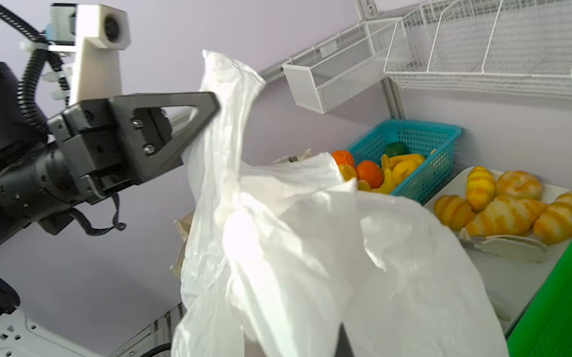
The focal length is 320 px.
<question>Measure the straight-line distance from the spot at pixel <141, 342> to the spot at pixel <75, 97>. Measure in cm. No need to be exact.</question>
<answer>Roughly 69 centimeters in a straight line.</answer>
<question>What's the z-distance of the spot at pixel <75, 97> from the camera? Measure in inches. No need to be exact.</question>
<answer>10 inches.</answer>
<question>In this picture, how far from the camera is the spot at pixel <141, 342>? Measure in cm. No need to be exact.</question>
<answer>Maybe 81 centimeters.</answer>
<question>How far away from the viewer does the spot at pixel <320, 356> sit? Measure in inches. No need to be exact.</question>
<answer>About 3 inches.</answer>
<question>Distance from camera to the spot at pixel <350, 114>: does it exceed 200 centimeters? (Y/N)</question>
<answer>N</answer>
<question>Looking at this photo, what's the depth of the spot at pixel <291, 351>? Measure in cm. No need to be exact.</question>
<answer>The camera is 8 centimeters from the spot at pixel <291, 351>.</answer>
